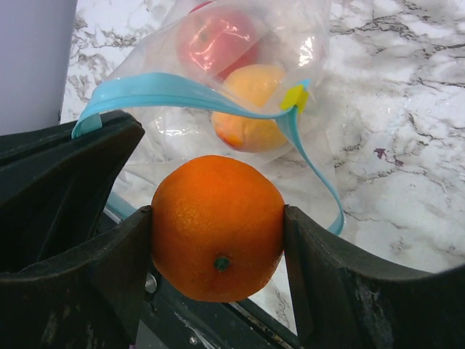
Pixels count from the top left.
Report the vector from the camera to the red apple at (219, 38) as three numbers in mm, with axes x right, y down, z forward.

(-13, -117, 239)

